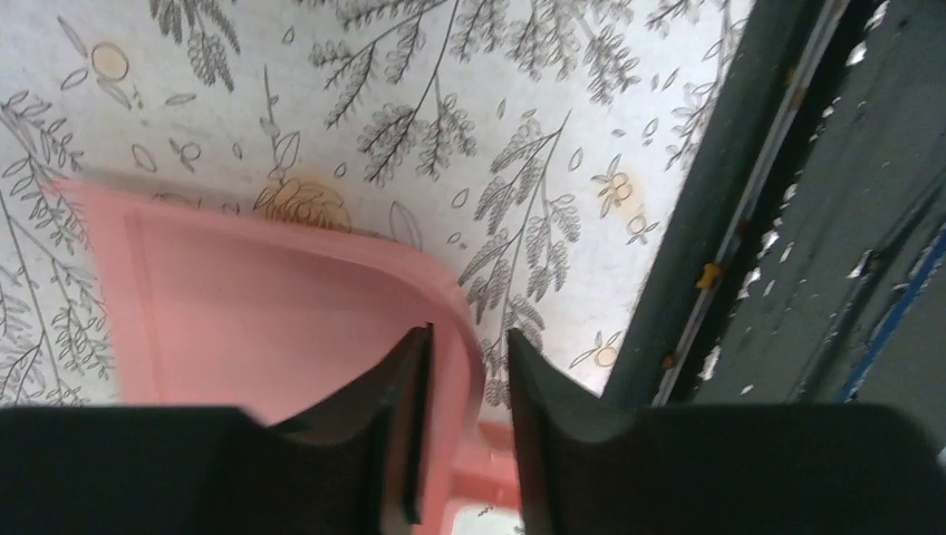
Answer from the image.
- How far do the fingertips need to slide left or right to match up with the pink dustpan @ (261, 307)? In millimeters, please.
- That's 69 millimeters to the left.
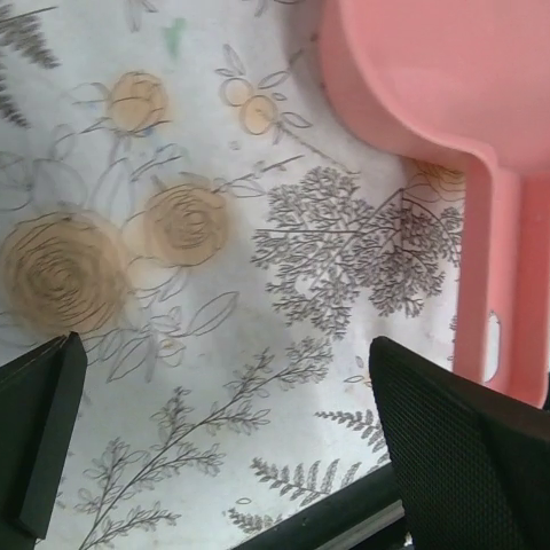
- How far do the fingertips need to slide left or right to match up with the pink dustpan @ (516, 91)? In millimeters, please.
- That's 111 millimeters to the right.
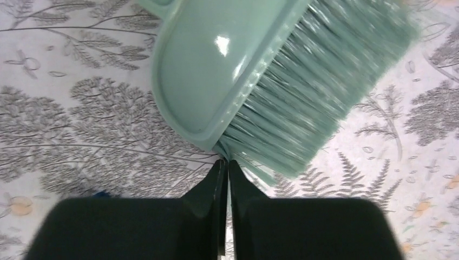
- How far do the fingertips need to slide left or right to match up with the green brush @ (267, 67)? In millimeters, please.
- That's 21 millimeters to the right.
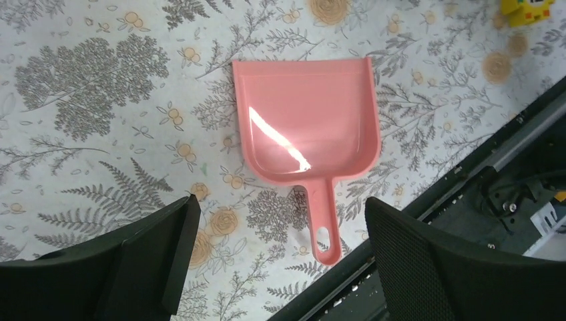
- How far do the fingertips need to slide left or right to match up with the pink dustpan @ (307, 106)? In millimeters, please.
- That's 26 millimeters to the right.
